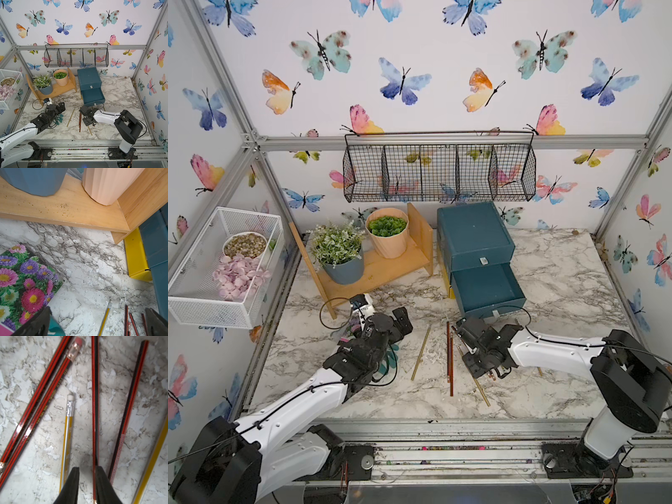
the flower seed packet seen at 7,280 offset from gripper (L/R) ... 14.4 cm left.
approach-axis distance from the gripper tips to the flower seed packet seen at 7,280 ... 6.3 cm.
